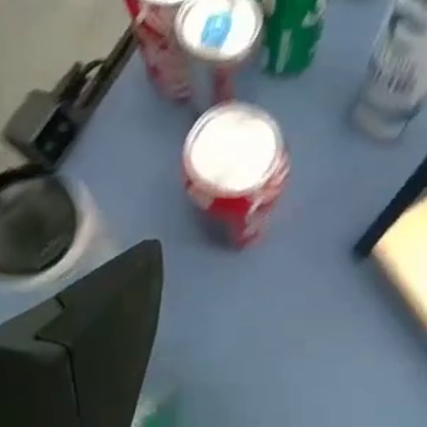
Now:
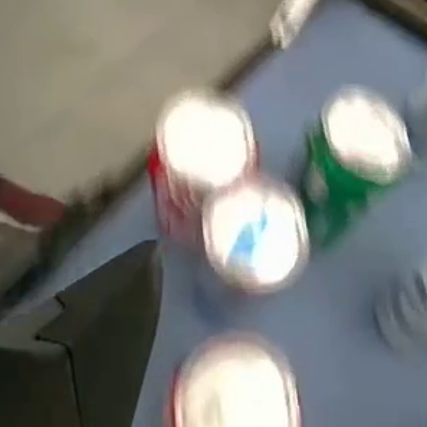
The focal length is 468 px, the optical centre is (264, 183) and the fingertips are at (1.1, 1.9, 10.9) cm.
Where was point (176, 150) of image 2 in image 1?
out of view
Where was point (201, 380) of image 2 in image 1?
[200, 136]
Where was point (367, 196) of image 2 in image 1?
[316, 1]
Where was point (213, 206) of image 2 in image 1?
[181, 13]
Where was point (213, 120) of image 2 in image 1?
out of view
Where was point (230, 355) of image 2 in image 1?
[222, 113]
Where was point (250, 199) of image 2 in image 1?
out of view
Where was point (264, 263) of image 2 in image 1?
[231, 40]
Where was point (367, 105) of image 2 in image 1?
out of view
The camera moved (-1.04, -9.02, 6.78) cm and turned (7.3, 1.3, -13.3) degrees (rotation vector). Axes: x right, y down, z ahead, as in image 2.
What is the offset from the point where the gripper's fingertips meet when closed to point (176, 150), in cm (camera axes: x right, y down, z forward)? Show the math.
Match in image 1: out of view, so can't triangulate
Depth: about 25.1 cm
Right of the camera = (x - centre x) * depth / focal length = (176 - 264) * 25.1 / 468 = -4.7 cm
Down from the camera = (y - centre y) * depth / focal length = (150 - 183) * 25.1 / 468 = -1.8 cm
Offset = (right, down, depth) - fingertips = (-4.7, -1.8, 25.1) - (1.1, 1.9, 10.9) = (-5.8, -3.7, 14.2) cm
Between the fingers? no
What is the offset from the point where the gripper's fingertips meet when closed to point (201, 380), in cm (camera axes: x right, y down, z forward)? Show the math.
Match in image 1: (200, 136)
Lens distortion: small
With the camera's turn undone = (200, 136) rotated by (-7.3, -1.3, 13.3) degrees = (195, 181)
Shift in y = 181 - 380 = -199 px
Pixels from centre = 181 - 183 = -2 px
Depth = (focal length * move down - pixels from centre * move ahead) / shift = (468 * (-9.02) - (-2) * 6.78) / (-199) = (-4221.36 - (-13.56)) / (-199) = -4207.8 / (-199) = 21.1 cm
Right of the camera = (x - centre x) * depth / focal length = (201 - 264) * 21.1 / 468 = -2.8 cm
Down from the camera = (y - centre y) * depth / focal length = (380 - 183) * 21.1 / 468 = 8.9 cm
Offset = (right, down, depth) - fingertips = (-2.8, 8.9, 21.1) - (1.1, 1.9, 10.9) = (-3.9, 7.0, 10.2) cm
Between the fingers? no
